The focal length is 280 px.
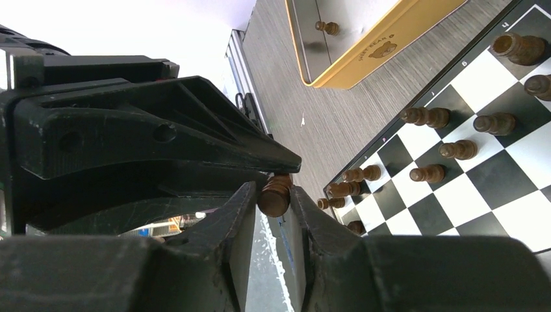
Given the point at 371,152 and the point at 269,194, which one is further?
the point at 371,152

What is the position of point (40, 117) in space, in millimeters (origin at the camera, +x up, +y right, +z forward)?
(11, -69, 81)

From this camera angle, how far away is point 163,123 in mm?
112

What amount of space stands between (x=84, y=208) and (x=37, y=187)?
0.02m

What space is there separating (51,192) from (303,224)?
96mm

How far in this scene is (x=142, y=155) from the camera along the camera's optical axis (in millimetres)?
112

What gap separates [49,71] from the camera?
0.10 m

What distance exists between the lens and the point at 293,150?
0.47m

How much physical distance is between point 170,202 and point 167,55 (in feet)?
2.35

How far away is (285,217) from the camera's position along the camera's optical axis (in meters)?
0.51

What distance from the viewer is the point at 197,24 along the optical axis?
0.69m

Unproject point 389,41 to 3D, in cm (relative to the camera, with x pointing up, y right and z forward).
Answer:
(10.6, 10.4, 25.8)

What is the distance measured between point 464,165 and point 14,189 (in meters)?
0.26

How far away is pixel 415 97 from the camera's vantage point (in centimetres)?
24.9

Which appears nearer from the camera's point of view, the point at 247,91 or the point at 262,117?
the point at 262,117

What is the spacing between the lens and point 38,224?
0.10 meters

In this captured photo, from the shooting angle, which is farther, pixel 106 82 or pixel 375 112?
pixel 375 112

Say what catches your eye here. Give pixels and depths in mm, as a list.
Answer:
- board [494,188]: 196 mm
- gold tin [383,45]: 262 mm
